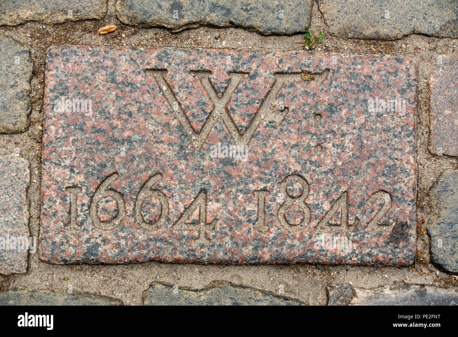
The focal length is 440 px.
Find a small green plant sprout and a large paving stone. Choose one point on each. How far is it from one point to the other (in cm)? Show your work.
Small green plant sprout: at (310, 39), depth ≈ 46.0 cm
Large paving stone: at (227, 155), depth ≈ 43.8 cm
Difference across the image ≈ 15.2 cm
Depth difference = 46.0 - 43.8 = 2.2 cm
Straight-line distance = sqrt(difference across the image^2 + depth difference^2) = sqrt(15.2^2 + 2.2^2) = 15.4 cm
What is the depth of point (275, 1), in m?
0.460
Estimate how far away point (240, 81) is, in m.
0.441
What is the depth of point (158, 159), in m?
0.436
